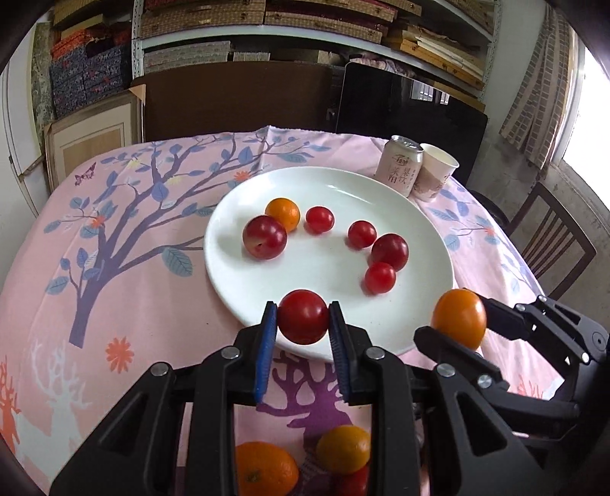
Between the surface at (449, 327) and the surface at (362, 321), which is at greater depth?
the surface at (362, 321)

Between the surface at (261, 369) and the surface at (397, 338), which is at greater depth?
the surface at (397, 338)

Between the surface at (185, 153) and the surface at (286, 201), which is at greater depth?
the surface at (185, 153)

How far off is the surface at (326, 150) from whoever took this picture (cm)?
around 42 cm

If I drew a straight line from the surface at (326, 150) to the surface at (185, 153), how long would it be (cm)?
around 26 cm

